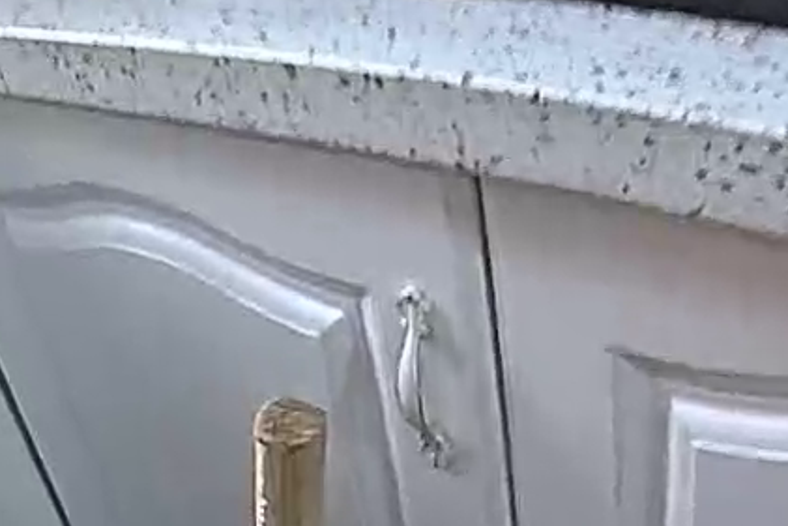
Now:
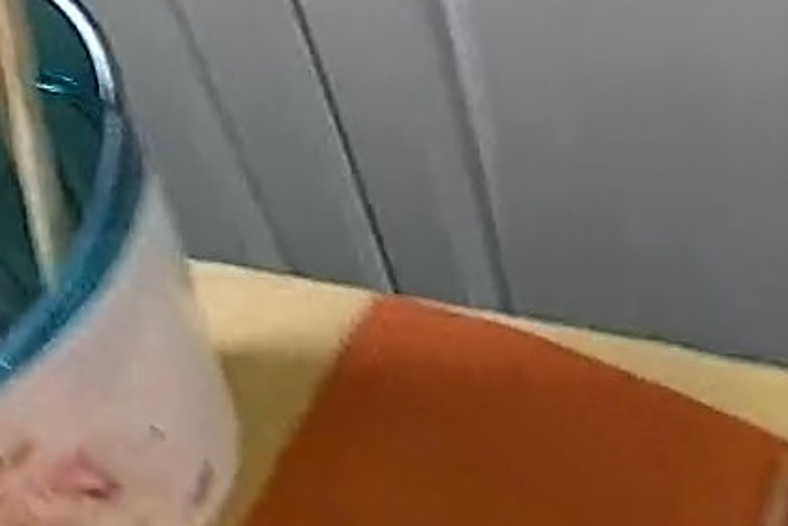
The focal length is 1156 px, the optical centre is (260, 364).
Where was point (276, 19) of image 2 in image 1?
out of view
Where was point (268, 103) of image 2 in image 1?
out of view
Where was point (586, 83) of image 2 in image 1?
out of view
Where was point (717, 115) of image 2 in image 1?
out of view
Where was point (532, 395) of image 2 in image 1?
out of view
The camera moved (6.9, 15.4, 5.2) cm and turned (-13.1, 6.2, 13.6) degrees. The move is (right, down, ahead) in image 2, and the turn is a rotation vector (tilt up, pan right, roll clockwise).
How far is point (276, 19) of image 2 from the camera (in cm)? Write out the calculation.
Match in image 1: out of view, so can't triangulate
Estimated depth ≈ 62.3 cm
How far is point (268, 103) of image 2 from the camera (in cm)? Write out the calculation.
Match in image 1: out of view, so can't triangulate
Estimated depth ≈ 68.9 cm
